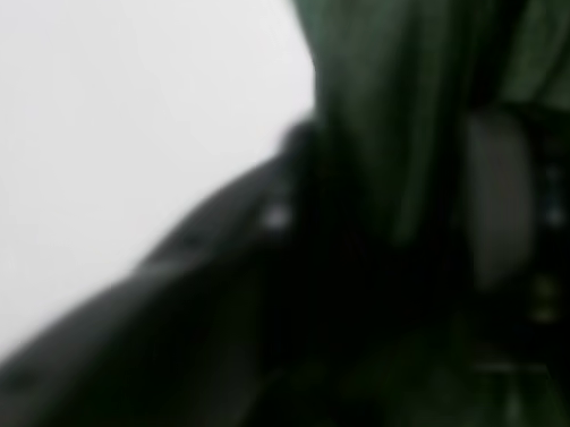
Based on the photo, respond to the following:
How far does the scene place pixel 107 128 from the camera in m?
0.173

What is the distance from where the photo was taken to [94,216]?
187mm

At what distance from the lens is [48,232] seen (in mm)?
197

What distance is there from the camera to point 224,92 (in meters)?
0.151

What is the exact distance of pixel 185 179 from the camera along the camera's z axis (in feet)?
0.548

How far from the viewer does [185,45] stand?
0.152 metres

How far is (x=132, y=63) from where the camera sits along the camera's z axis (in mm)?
161

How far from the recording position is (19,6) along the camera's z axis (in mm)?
168

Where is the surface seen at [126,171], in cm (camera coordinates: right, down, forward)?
(-4.0, -1.1, 17.5)

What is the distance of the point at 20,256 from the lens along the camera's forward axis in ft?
0.676

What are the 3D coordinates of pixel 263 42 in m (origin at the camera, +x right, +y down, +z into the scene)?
(-0.004, -0.039, 0.141)
